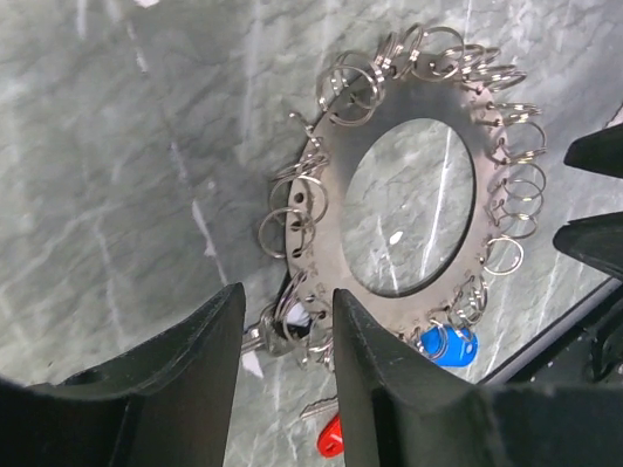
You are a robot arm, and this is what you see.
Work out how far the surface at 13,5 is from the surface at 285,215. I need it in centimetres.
Roughly 10.8 centimetres.
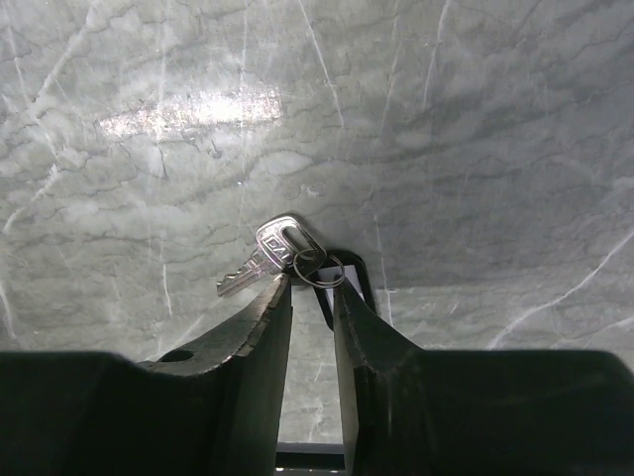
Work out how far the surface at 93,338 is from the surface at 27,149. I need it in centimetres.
Roughly 10.2 centimetres.
